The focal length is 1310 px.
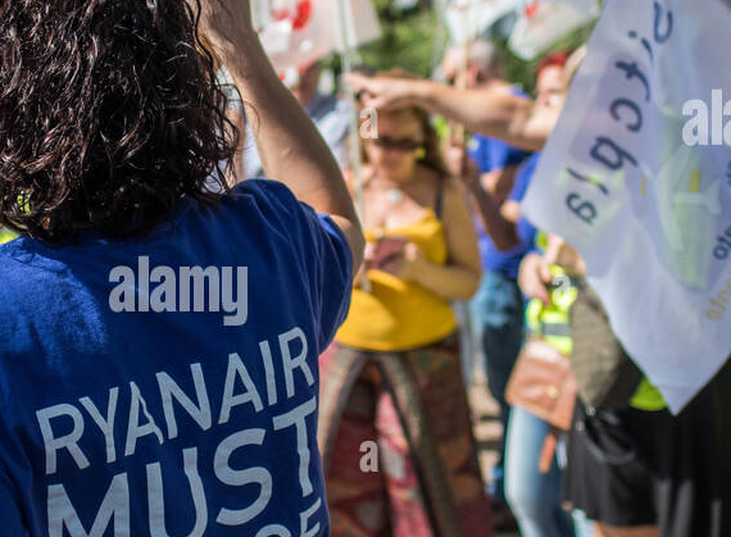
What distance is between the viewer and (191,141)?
1487 mm

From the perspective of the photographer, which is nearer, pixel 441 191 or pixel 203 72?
pixel 203 72

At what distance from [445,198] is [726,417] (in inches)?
56.3

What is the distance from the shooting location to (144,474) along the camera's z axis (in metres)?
1.39

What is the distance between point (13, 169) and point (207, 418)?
1.14 ft

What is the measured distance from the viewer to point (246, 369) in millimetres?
1507

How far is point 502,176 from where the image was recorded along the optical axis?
6058 millimetres

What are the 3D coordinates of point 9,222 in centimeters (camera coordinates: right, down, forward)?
(-39, -5, 142)

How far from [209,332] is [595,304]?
7.26 feet

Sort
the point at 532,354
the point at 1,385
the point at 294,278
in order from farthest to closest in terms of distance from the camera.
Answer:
the point at 532,354
the point at 294,278
the point at 1,385

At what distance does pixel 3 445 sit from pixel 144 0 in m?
0.52

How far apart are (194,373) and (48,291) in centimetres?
19

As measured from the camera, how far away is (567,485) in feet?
12.2

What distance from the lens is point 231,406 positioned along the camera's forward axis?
1.48 metres

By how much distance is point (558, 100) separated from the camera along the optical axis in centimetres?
461

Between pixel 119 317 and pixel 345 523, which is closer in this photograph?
pixel 119 317

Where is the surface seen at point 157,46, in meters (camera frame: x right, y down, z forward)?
(-0.23, -0.25, 1.46)

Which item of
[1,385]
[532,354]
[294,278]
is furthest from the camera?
[532,354]

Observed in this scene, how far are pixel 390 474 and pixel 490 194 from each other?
1.83 metres

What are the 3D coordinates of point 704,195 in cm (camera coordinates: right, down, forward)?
(76, -16, 315)

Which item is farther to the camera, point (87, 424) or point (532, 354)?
point (532, 354)

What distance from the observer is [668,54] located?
3.16 meters

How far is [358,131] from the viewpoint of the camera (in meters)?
4.73
